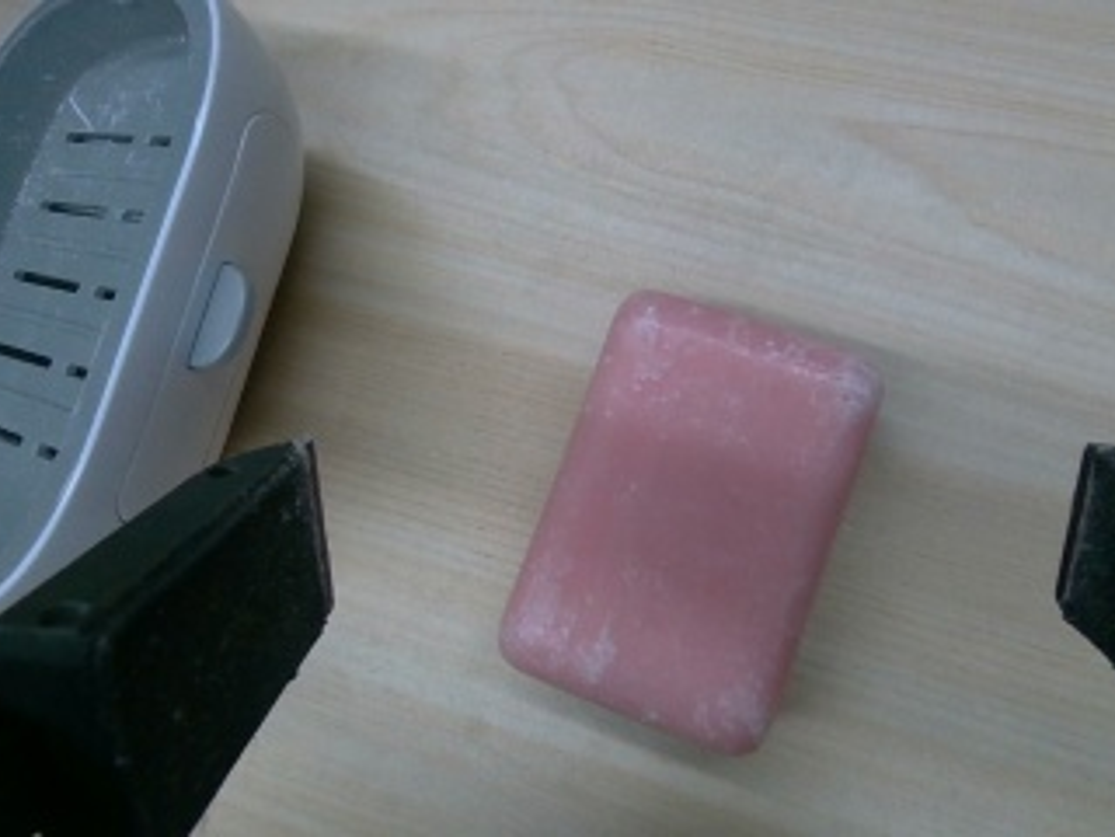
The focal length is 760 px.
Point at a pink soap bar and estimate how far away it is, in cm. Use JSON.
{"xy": [660, 601], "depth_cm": 13.4}
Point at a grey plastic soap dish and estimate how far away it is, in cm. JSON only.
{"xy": [81, 287], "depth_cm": 15.3}
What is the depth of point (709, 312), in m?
0.142
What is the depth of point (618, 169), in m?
0.178
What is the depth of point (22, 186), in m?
0.169
